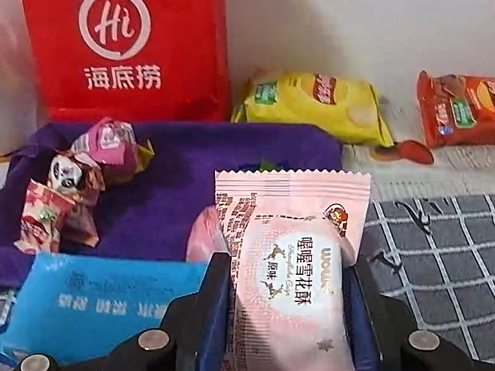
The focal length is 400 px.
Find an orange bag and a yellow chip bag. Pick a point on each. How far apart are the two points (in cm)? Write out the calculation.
Orange bag: at (461, 108), depth ~ 48.3 cm
Yellow chip bag: at (343, 108), depth ~ 47.1 cm
Difference in the image plane ~ 16.0 cm
Depth difference = 48.3 - 47.1 = 1.2 cm
Straight-line distance = sqrt(difference in the image plane**2 + depth difference**2) = sqrt(16.0**2 + 1.2**2) = 16.0 cm
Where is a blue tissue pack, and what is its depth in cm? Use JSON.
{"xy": [78, 306], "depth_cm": 21.6}
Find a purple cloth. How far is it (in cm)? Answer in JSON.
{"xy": [146, 215], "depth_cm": 36.0}
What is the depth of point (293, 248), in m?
0.107
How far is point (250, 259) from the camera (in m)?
0.107
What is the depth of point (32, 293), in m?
0.218
